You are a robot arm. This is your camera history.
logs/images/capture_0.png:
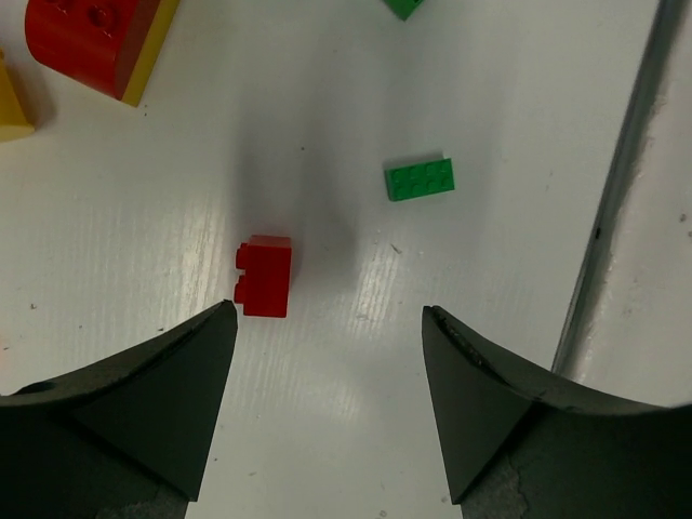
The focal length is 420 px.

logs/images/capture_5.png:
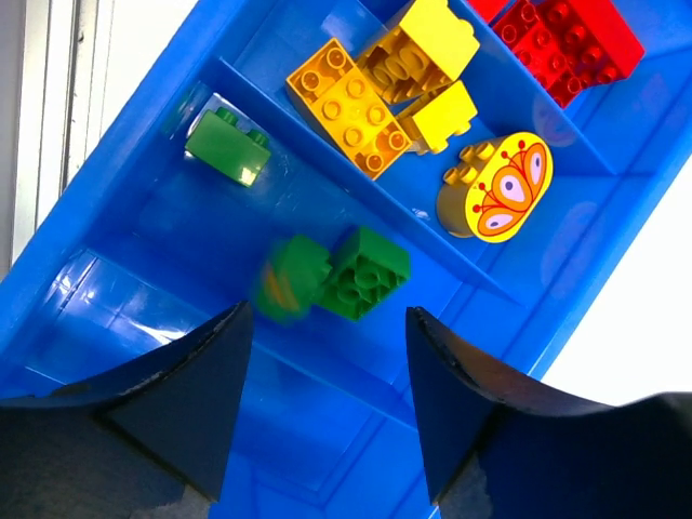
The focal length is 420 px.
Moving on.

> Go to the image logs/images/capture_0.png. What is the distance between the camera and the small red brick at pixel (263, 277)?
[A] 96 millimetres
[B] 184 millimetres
B
